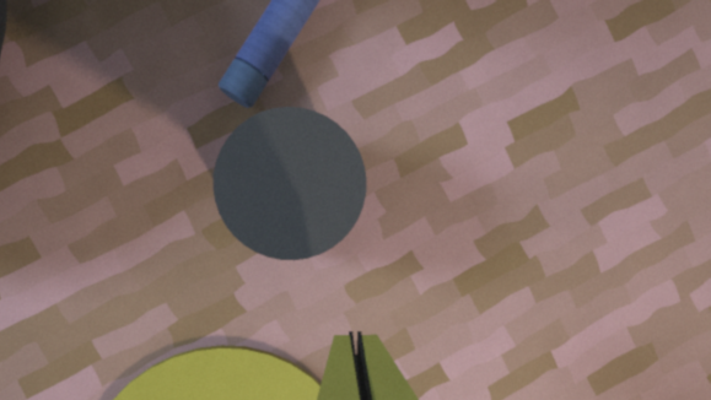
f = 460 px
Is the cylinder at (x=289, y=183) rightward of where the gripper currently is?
no

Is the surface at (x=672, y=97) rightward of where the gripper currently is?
yes

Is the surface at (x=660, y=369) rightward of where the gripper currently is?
yes

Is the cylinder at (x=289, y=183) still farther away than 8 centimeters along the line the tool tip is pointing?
no

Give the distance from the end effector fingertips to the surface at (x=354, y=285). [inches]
2.5 inches

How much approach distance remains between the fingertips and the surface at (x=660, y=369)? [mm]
58 millimeters

